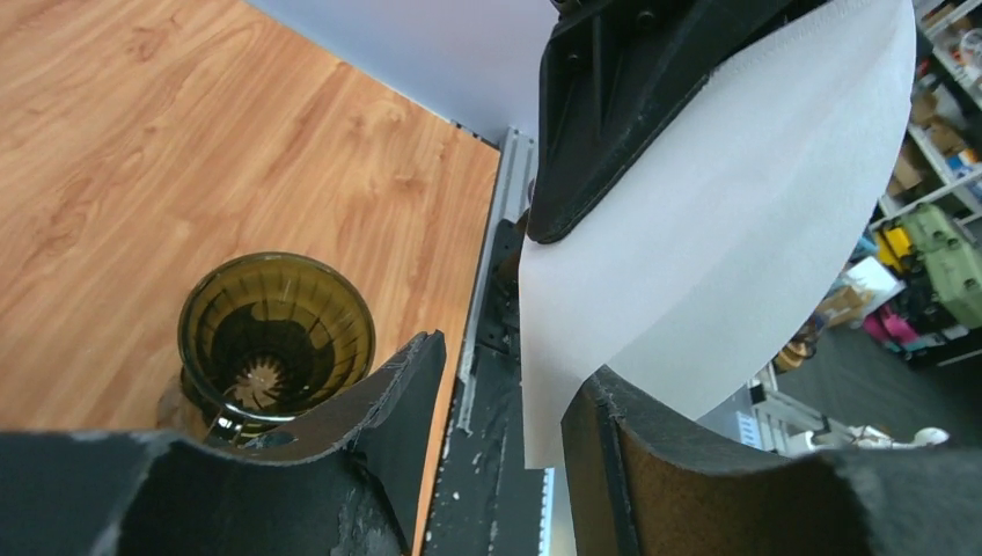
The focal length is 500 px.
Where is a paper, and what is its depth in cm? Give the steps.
Position in the image: (687, 277)
Endpoints: (646, 152), (799, 324)
Size in pixels = √((799 - 646)² + (324 - 152)²) = 230 px
Physical size ≈ 6.2 cm
Distance from the camera = focal length · physical size / size in pixels = 500 · 6.2 / 230 = 13.5 cm
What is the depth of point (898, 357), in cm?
370.8
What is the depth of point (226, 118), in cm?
54.0
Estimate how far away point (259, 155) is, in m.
0.540
